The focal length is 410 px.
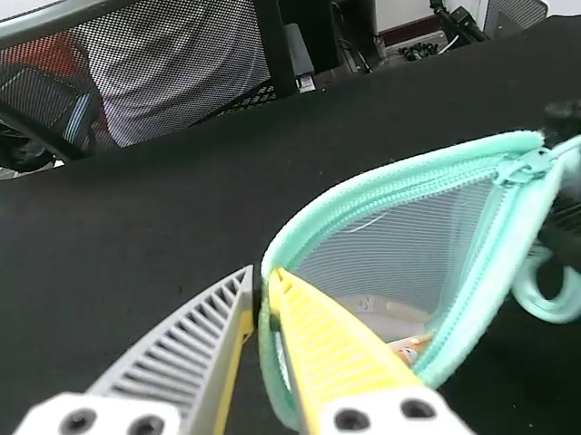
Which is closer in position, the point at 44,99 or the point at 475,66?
the point at 475,66

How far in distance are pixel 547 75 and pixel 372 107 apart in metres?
0.159

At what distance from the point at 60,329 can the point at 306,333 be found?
0.345m

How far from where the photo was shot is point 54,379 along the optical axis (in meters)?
0.349

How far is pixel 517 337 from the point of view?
28.2cm

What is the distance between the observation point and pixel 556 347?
0.895ft

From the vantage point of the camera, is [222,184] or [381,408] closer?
[381,408]

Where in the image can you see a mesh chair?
[182,63]

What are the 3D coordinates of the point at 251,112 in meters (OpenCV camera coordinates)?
(-0.031, -0.106, 0.437)

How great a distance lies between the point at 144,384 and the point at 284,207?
0.298m

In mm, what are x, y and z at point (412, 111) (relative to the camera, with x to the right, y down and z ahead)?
(126, -97, 395)

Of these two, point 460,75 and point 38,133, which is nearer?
point 460,75

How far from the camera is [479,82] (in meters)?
0.392

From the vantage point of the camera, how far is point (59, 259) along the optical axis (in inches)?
15.94

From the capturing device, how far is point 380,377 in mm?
83

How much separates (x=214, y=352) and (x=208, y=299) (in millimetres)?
24

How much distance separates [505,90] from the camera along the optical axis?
1.255 ft

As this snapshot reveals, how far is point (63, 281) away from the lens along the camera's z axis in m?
0.392
